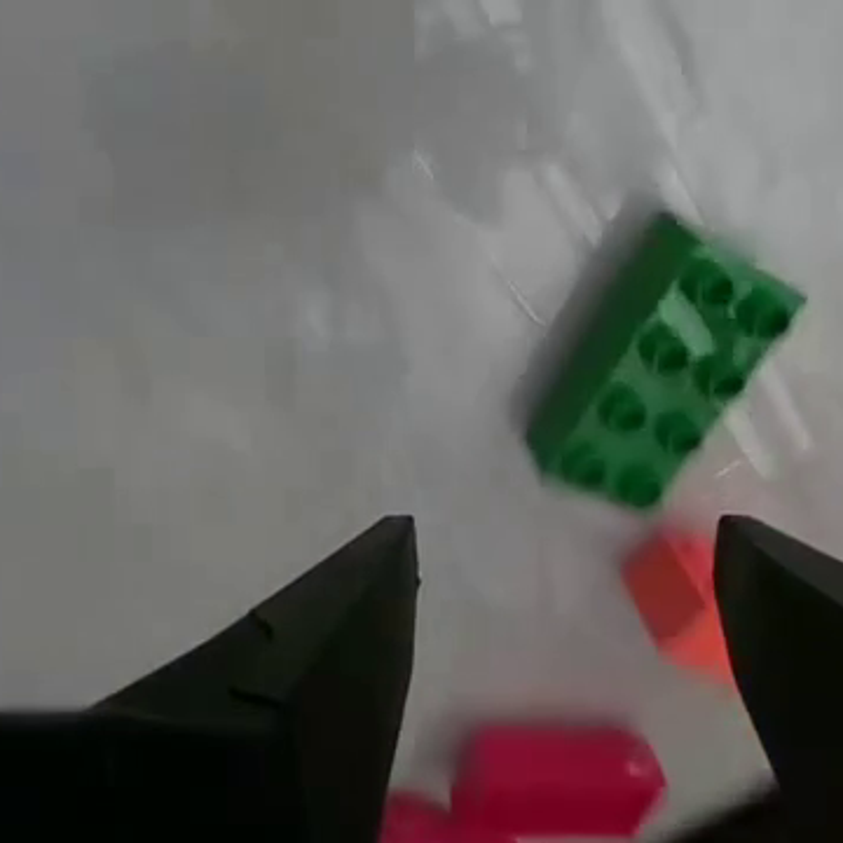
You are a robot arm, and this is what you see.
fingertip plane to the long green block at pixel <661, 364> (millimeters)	60
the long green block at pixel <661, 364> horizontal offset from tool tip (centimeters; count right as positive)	+2.6
